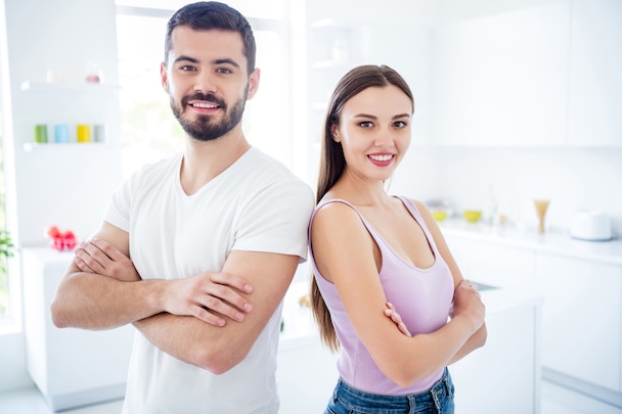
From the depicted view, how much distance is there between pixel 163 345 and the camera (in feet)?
4.61

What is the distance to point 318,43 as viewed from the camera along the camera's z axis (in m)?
5.17

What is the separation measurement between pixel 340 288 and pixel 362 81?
0.49 m

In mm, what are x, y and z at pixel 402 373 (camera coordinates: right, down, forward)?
(193, 352, 1353)

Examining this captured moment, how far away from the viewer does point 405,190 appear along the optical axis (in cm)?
561

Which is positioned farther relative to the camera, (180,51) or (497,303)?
(497,303)

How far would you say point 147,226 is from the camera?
1.52 meters

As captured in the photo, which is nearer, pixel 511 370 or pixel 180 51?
pixel 180 51

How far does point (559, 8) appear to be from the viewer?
13.8 ft

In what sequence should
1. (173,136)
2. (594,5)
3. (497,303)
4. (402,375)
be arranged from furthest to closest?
(173,136) → (594,5) → (497,303) → (402,375)

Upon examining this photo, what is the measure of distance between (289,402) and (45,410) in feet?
6.80

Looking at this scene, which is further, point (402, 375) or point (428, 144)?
point (428, 144)

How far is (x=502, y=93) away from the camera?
15.2ft

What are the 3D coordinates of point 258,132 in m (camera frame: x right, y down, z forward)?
(-0.44, -0.63, 5.40)

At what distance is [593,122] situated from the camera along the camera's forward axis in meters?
4.05

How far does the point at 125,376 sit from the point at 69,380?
313 mm

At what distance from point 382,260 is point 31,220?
326cm

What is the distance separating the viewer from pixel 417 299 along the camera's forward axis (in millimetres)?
1460

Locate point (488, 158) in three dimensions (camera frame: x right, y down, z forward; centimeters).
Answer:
(144, -39, 521)

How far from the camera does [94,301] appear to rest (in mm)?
1519

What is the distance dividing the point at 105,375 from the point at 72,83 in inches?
71.6

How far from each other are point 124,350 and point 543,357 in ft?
8.60

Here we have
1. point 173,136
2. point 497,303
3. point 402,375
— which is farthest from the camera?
point 173,136
